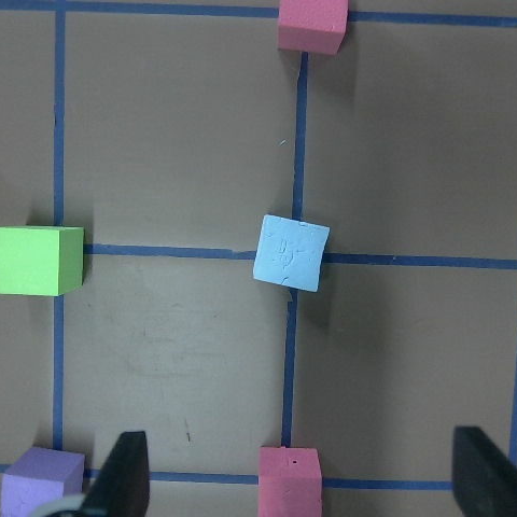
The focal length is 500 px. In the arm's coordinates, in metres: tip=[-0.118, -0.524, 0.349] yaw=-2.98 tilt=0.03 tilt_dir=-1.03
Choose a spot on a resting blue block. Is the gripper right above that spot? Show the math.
Resting blue block: pixel (292, 245)
Where the gripper would land: (274, 289)
Gap right in the picture ≈ 0.015 m
Gap up in the picture ≈ 0.048 m
Picture right, in the arm's axes = (cos(yaw), sin(yaw)) = (cos(-2.98), sin(-2.98)) = (-0.987, -0.161)
Picture up, in the arm's axes = (-sin(yaw), cos(yaw)) = (0.161, -0.987)
Move = gap right × picture right + gap up × picture up = 0.015 × (-0.987, -0.161) + 0.048 × (0.161, -0.987) = (-0.007, -0.050) m
Target = tip + move = (-0.118, -0.524) + (-0.007, -0.050) = (-0.125, -0.574) m
Length of the move = √((-0.007)² + (-0.050)²) = 0.050 m
Lined up (within 0.02 m)? 0.050 ≥ 0.02, so no
